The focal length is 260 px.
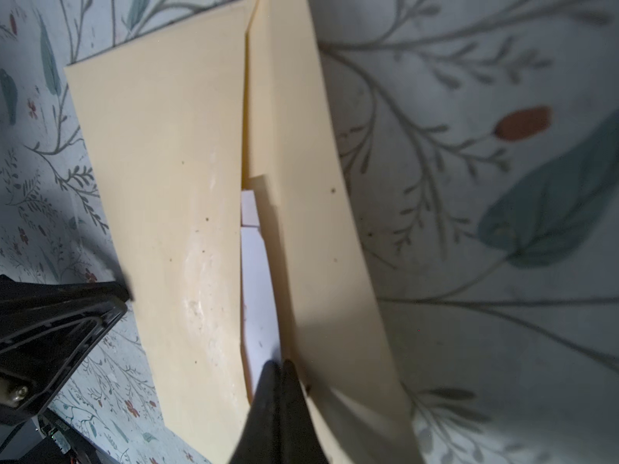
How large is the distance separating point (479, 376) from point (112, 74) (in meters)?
0.159

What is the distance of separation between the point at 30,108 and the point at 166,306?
0.133 m

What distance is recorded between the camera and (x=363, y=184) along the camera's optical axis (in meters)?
0.072

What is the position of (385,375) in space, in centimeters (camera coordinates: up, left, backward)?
(-4.2, -2.3, -8.6)

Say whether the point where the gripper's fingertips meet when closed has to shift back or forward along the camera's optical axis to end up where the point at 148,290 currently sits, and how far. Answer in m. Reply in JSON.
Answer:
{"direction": "forward", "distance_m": 0.039}

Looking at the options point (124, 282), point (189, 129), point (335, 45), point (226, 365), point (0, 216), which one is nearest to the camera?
point (335, 45)

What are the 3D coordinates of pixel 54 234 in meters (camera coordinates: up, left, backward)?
(-0.002, 0.186, -0.169)

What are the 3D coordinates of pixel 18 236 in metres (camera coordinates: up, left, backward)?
(-0.004, 0.261, -0.204)

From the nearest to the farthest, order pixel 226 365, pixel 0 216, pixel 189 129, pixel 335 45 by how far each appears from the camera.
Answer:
pixel 335 45 → pixel 189 129 → pixel 226 365 → pixel 0 216

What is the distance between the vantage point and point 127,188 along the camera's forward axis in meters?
0.113

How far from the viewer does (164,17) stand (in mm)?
79

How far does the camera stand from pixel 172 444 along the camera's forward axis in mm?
195

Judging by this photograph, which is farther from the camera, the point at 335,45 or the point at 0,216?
the point at 0,216

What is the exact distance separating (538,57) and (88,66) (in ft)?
0.487

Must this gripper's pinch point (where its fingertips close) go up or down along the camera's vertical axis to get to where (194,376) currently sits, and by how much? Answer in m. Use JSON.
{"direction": "down", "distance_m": 0.026}

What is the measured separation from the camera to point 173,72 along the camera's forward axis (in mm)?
84

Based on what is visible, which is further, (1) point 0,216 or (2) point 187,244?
(1) point 0,216

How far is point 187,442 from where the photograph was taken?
17.7 centimetres

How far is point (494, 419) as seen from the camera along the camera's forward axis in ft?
0.263

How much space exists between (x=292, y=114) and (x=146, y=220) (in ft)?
0.287

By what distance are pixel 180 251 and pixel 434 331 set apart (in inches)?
3.85

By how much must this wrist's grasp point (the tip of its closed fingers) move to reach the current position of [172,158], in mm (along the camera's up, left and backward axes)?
(75, 41, 0)

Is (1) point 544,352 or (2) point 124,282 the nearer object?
(1) point 544,352

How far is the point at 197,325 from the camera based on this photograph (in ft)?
0.394

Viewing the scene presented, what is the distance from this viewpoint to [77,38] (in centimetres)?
9.7

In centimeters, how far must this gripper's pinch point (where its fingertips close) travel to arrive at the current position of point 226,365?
3.7

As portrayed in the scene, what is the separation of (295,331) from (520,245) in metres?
0.065
